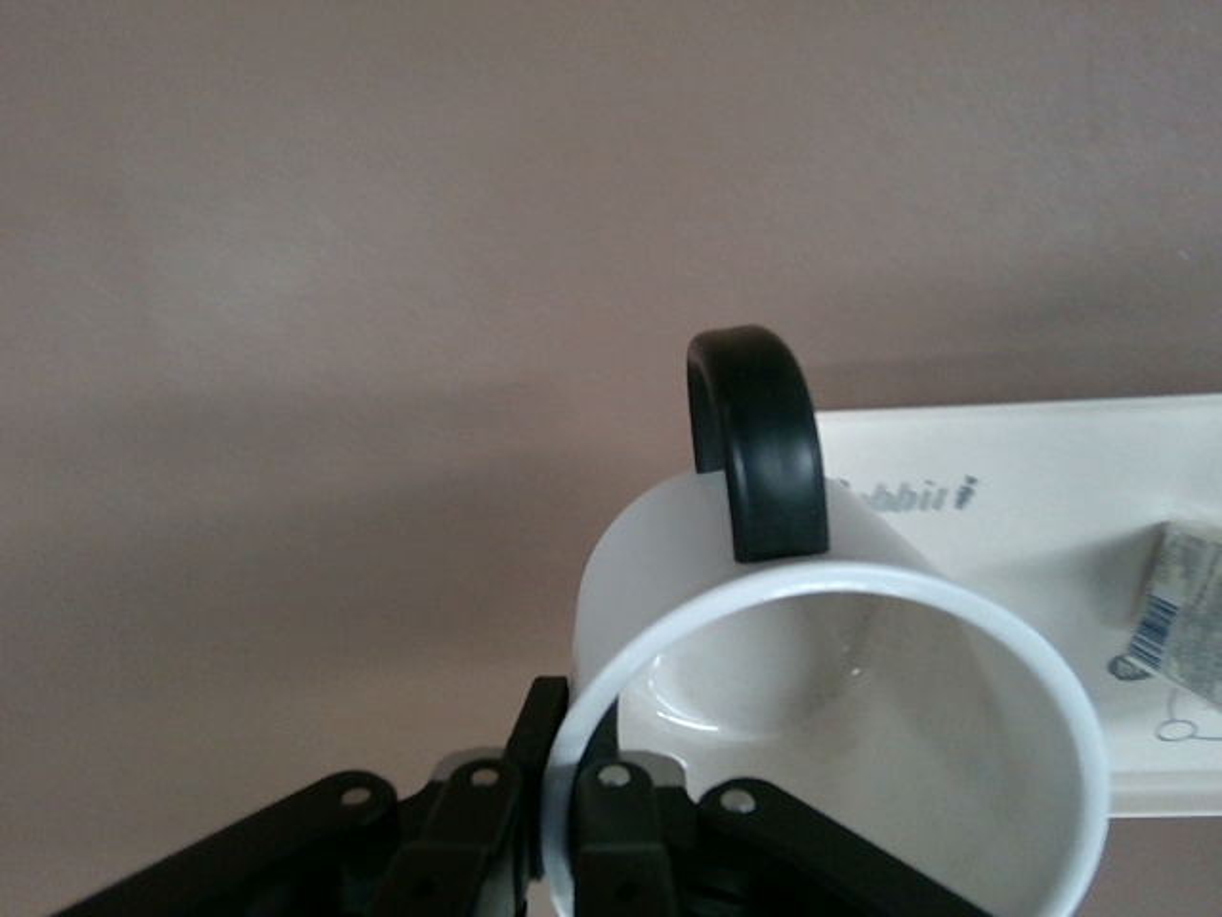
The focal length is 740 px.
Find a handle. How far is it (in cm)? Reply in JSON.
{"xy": [749, 400], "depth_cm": 12.0}
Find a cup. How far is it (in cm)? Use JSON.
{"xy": [795, 658], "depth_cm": 19.7}
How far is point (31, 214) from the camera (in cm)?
34.6
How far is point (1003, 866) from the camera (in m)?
0.141
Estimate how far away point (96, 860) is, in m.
0.434
